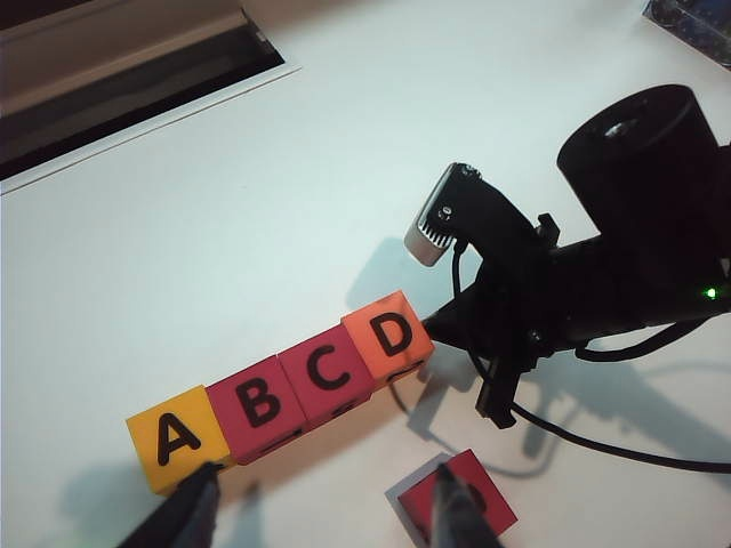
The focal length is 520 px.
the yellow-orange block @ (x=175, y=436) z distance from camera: 32.8 cm.
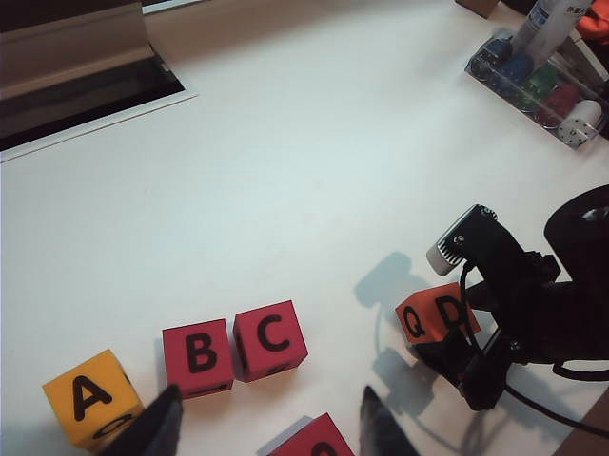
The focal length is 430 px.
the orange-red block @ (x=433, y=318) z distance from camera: 40.5 cm.
